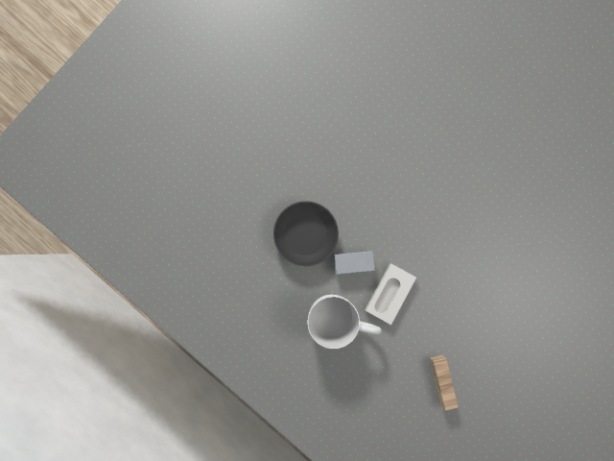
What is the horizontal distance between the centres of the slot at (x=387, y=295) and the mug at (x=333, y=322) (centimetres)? ~9.8 cm.
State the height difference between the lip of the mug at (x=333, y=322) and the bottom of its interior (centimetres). ~6.9 cm.
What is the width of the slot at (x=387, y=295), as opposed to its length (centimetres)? ~2.4 cm.
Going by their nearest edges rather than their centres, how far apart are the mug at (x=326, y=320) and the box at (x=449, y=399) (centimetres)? ~10.1 cm.
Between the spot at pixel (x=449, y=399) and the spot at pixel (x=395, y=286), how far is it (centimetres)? ~19.7 cm.
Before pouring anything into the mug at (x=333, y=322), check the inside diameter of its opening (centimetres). ~7.7 cm.
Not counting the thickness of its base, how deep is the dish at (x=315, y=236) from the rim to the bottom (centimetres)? ~2.5 cm.
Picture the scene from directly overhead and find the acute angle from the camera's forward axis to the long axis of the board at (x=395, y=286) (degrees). ~29 deg.
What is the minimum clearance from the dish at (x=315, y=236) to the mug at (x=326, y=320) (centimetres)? ~5.2 cm.
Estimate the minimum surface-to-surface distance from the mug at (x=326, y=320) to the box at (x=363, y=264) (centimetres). ~3.3 cm.
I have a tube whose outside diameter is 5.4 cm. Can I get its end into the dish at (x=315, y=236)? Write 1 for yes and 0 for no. 1
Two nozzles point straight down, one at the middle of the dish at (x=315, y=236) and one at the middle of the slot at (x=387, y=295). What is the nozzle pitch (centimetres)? ~16.9 cm.
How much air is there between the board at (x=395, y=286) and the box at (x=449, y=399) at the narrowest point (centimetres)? ~8.7 cm.
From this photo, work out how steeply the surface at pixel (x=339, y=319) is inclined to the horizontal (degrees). ~0 deg.
